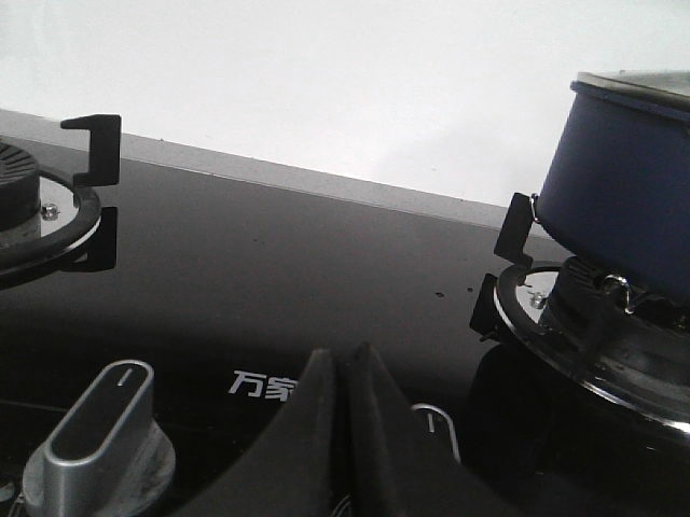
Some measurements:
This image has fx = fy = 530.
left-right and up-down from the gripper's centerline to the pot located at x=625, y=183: 0.138 metres right, then 0.005 metres up
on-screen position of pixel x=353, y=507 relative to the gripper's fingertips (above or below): below
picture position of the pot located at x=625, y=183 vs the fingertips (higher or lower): higher
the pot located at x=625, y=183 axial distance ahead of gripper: 0.152 metres
